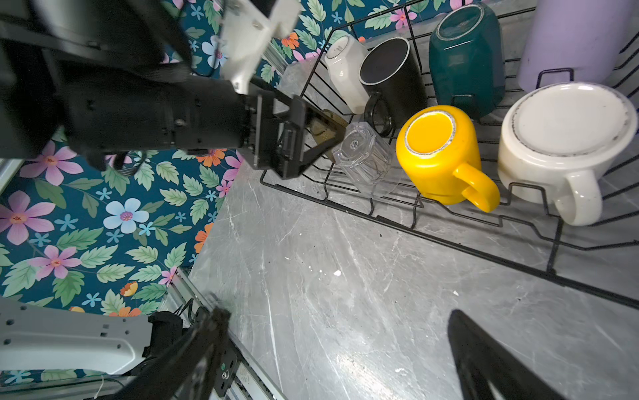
Query: Not the pixel distance, the real one: how far is the dark green mug located at column 464, row 52 from the lilac tumbler located at column 577, row 31 (m)? Round it. Use a full sentence.
Result: From the dark green mug located at column 464, row 52 to the lilac tumbler located at column 577, row 31 it is 0.09m.
Query: Actual length of the yellow mug located at column 438, row 149, please. Use m. Round it. Use a full sentence.
Result: The real-world length of the yellow mug located at column 438, row 149 comes to approximately 0.11m.
